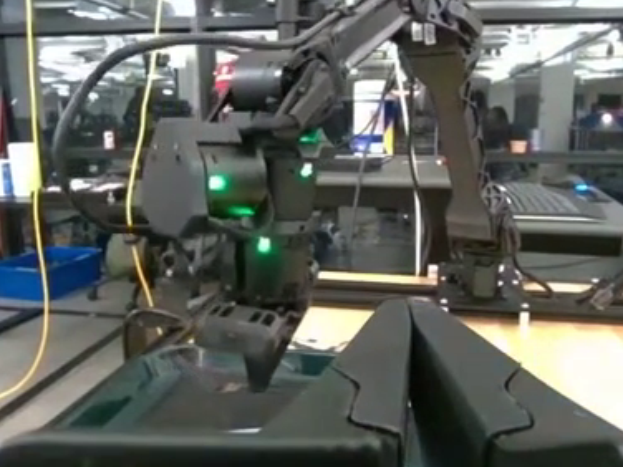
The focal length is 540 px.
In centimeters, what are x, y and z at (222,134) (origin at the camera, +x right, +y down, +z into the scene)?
(-6.4, -7.2, 39.6)

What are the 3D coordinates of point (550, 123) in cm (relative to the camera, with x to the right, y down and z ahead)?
(146.5, -67.5, 319.8)

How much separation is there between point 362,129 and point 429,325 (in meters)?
1.400

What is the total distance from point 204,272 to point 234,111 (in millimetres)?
129

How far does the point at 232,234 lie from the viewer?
1.354 feet

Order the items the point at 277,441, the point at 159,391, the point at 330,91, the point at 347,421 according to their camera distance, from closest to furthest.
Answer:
the point at 277,441 → the point at 347,421 → the point at 330,91 → the point at 159,391

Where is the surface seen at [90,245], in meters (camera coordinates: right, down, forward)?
(-1.437, 0.080, 3.572)

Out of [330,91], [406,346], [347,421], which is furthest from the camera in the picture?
[330,91]

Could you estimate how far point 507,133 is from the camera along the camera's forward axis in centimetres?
325.2

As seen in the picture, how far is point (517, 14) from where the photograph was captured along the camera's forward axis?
3.127 metres

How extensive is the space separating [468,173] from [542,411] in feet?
2.063

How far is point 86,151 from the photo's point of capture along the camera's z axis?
12.180ft

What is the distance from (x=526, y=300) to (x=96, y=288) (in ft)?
10.358

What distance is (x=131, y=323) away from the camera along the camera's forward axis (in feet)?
2.165

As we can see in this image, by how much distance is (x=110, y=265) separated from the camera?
3437 mm

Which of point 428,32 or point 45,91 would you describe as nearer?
point 428,32

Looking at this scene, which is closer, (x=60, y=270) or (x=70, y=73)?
(x=60, y=270)

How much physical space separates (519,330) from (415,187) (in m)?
0.431

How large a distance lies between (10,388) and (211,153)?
7.584 ft

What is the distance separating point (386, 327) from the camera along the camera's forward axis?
0.088m

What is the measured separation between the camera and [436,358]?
0.252ft

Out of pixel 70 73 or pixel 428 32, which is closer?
pixel 428 32

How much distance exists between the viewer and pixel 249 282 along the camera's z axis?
0.434m
